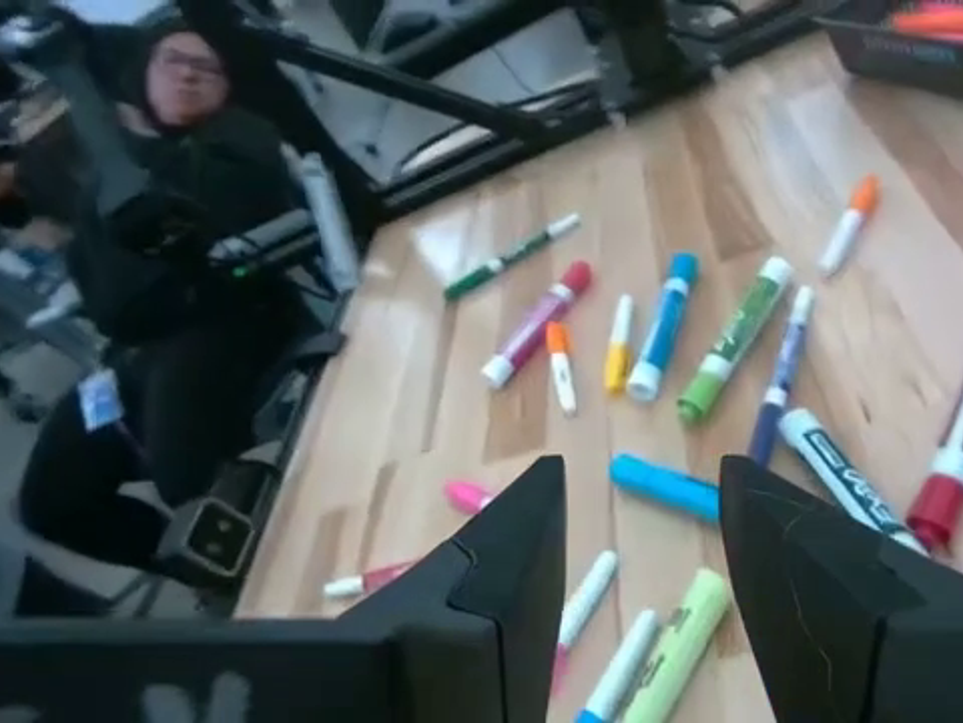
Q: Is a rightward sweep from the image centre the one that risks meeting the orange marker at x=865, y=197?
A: yes
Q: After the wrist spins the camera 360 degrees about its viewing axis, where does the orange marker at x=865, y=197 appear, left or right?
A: right
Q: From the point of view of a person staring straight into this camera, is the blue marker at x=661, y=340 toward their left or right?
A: left
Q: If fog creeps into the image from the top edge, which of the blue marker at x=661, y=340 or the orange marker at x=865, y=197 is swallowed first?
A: the orange marker
